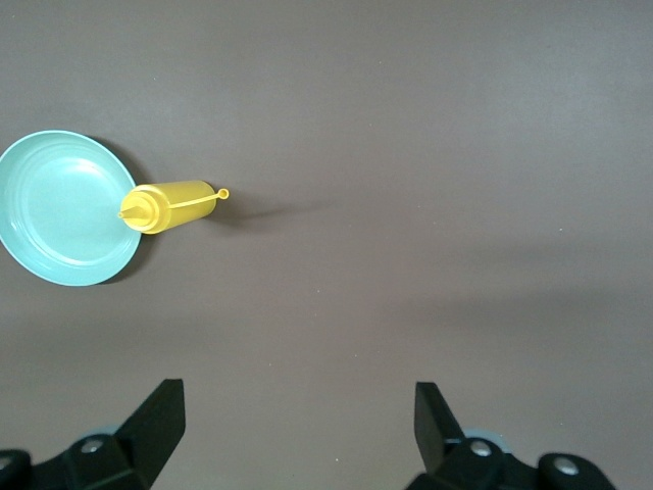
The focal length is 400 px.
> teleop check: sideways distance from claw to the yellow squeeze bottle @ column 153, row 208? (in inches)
6.0 inches left
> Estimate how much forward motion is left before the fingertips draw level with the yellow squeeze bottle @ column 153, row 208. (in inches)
8.6 inches
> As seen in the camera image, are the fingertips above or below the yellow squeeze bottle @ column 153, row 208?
below
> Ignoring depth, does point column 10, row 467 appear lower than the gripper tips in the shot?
yes
